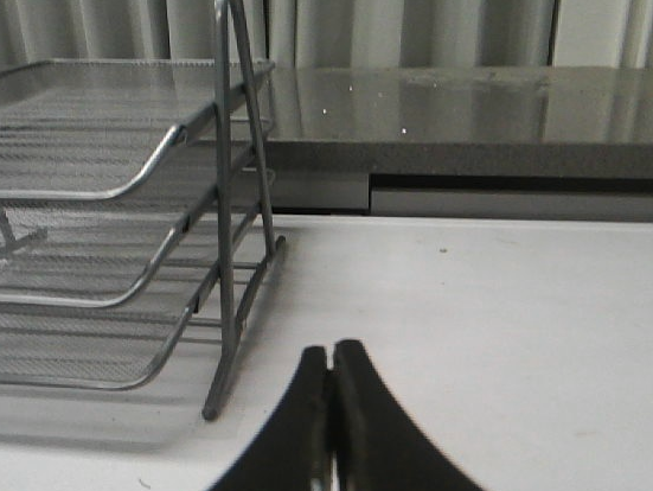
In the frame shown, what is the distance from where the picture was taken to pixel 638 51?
112.1cm

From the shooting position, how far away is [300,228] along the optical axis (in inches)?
26.53

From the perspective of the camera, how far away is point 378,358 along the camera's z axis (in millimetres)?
450

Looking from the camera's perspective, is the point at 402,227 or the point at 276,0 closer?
the point at 402,227

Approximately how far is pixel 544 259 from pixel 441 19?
0.76 m

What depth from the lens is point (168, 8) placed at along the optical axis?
1201 millimetres

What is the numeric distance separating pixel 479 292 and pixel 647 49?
2.799 feet

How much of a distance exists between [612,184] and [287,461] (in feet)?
2.24

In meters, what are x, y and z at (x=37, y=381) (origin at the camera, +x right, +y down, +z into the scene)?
(-0.176, 0.083, 0.362)

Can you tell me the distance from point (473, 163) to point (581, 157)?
11.4cm

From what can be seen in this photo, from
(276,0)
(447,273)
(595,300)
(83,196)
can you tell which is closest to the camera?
(83,196)

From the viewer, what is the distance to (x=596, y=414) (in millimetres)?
390

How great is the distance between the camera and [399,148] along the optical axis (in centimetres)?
65.7

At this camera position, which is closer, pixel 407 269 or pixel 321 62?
pixel 407 269

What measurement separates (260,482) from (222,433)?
13.00 inches

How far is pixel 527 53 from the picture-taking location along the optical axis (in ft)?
3.78

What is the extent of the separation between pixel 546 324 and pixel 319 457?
454 millimetres

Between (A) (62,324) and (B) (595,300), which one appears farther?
(B) (595,300)

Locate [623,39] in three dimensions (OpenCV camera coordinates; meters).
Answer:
(0.568, -0.393, 1.114)

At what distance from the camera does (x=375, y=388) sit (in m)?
0.09

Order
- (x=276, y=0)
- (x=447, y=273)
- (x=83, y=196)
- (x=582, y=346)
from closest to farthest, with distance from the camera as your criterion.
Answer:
(x=83, y=196) < (x=582, y=346) < (x=447, y=273) < (x=276, y=0)

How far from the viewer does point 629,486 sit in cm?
33.6

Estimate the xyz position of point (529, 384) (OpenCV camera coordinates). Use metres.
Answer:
(0.144, 0.099, 0.419)
